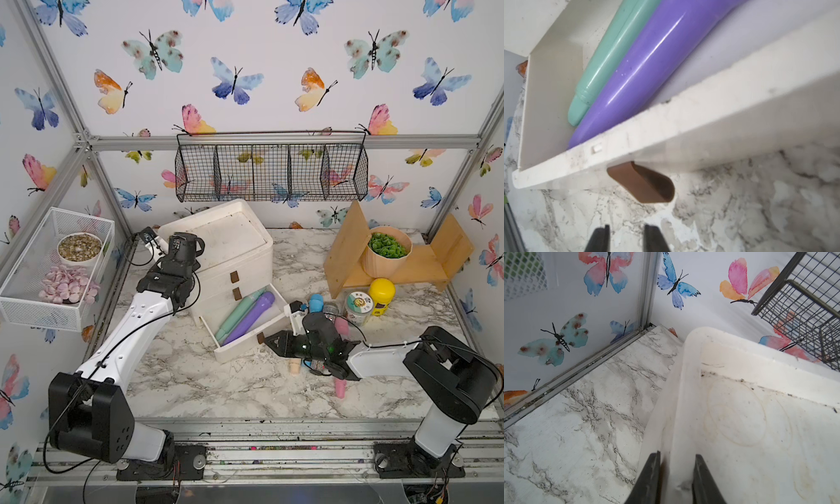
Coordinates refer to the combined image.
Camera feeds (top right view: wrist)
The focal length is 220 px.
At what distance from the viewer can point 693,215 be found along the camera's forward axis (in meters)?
0.154

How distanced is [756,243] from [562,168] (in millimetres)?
115

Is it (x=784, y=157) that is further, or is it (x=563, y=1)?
(x=563, y=1)

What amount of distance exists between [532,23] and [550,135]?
9.8 centimetres

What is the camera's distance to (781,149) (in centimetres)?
13.0

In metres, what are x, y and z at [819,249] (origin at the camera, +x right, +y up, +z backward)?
(0.064, -0.052, -0.118)

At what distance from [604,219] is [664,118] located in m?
0.164

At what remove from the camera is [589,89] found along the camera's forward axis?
18.6cm

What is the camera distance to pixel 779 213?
0.129m

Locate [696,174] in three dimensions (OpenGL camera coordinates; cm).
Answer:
(1.5, -3.0, -15.7)

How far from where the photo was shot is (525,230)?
0.992 feet

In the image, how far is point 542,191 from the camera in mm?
289

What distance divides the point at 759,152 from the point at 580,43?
8.87 inches

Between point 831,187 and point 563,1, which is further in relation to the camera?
point 563,1

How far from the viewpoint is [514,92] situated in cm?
49.2

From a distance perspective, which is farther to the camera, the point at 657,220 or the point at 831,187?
the point at 657,220

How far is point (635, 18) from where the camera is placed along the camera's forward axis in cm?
15.7

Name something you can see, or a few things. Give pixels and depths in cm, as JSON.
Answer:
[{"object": "purple microphone", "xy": [676, 44], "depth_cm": 13.6}]
